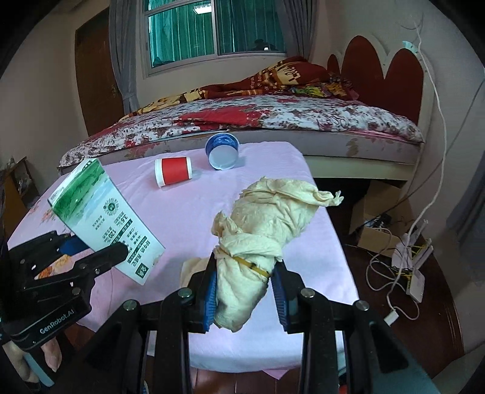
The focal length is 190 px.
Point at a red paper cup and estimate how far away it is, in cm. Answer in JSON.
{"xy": [173, 174], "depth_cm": 37.7}
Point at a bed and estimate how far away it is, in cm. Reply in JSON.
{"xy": [272, 121], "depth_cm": 56.0}
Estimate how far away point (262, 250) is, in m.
0.093
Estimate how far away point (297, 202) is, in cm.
10.3
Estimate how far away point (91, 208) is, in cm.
10.5
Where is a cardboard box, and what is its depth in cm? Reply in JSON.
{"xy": [376, 239], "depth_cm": 65.3}
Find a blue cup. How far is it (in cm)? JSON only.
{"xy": [222, 151], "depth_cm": 39.7}
